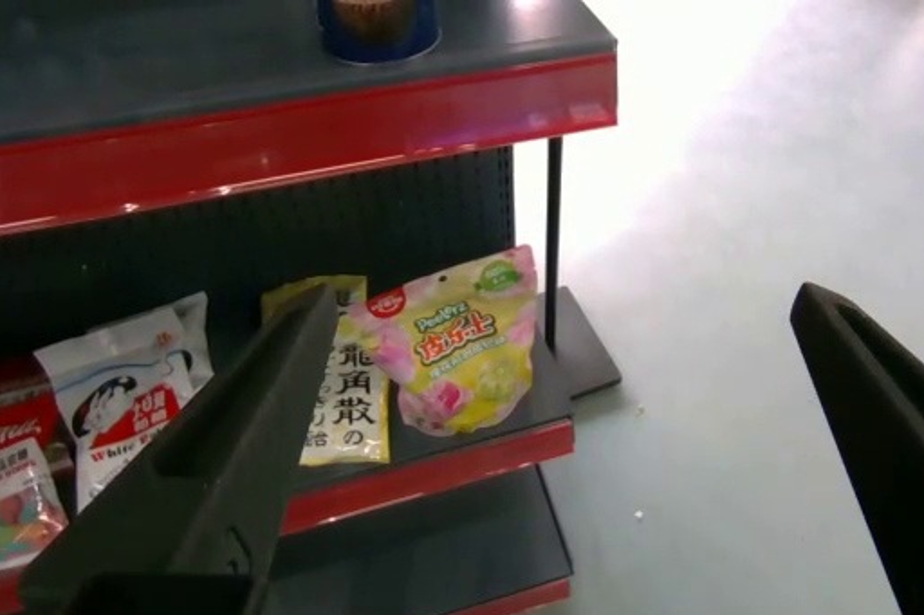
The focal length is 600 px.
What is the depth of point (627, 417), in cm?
127.5
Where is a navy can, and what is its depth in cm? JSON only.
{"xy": [376, 29], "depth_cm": 29.8}
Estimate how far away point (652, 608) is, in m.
1.06
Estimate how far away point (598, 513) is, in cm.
115.3
